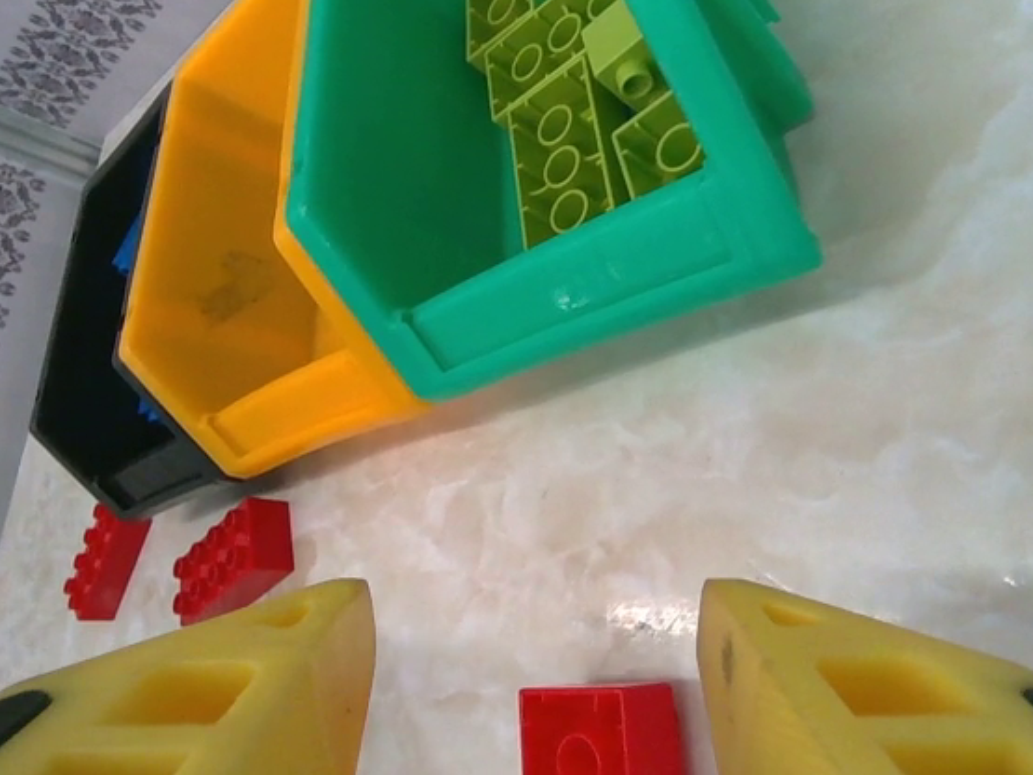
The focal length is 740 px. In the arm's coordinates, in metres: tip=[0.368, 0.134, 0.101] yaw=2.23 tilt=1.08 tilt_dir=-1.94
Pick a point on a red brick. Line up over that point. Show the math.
Red brick: pixel (598, 733)
Going straight down, the gripper lands at: (836, 628)
Error right in the picture ≈ -0.047 m
Error up in the picture ≈ -0.021 m
Picture right, in the arm's axes = (cos(yaw), sin(yaw)) = (cos(2.23), sin(2.23)) = (-0.612, 0.790)
Picture up, in the arm's axes = (-sin(yaw), cos(yaw)) = (-0.790, -0.612)
Move = error right × picture right + error up × picture up = -0.047 × (-0.612, 0.790) + (-0.021) × (-0.790, -0.612) = (0.045, -0.024) m
New position = tip + move = (0.368, 0.134) + (0.045, -0.024) = (0.413, 0.110) m
Length of the move = √(0.045² + (-0.024)²) = 0.051 m
Lined up already (within 0.02 m)? 0.051 ≥ 0.02, so no
